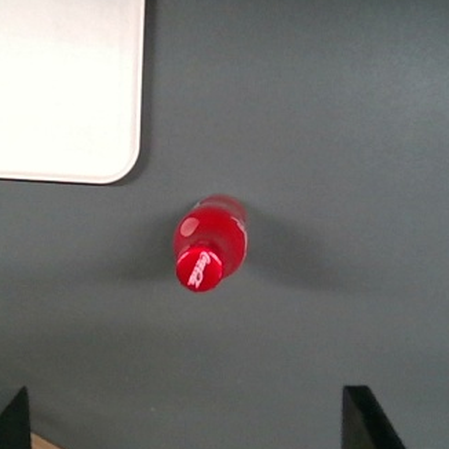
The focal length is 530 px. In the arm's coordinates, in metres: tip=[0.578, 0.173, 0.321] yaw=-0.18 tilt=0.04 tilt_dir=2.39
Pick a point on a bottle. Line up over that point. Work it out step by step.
Bottle: at (211, 233)
Going straight down, the gripper lands at: (207, 281)
Gap right in the image ≈ 0.002 m
Gap up in the image ≈ 0.024 m
Image right, in the arm's axes = (cos(yaw), sin(yaw)) = (cos(-0.18), sin(-0.18)) = (0.984, -0.179)
Image up, in the arm's axes = (-sin(yaw), cos(yaw)) = (0.179, 0.984)
Move = gap right × image right + gap up × image up = 0.002 × (0.984, -0.179) + 0.024 × (0.179, 0.984) = (0.006, 0.023) m
New position = tip + move = (0.578, 0.173) + (0.006, 0.023) = (0.584, 0.196) m
Length of the move = √(0.006² + 0.023²) = 0.024 m
Lined up before moving (within 0.02 m)? 0.024 ≥ 0.02, so no
